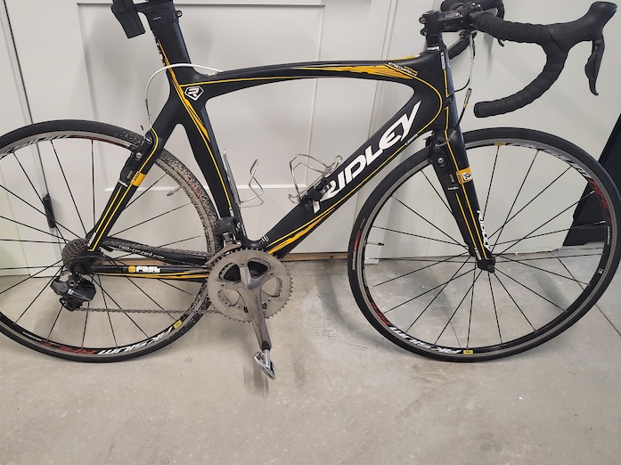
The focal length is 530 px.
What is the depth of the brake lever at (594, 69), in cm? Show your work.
Edges: (602, 35), (594, 95)
Actual size ≈ 10.8 cm
Size in the image = sqrt((602 - 594)^2 + (95 - 35)^2) = 61 px
Depth = focal length * actual size / size in the image = 530 * 10.8 / 61 = 93.8 cm
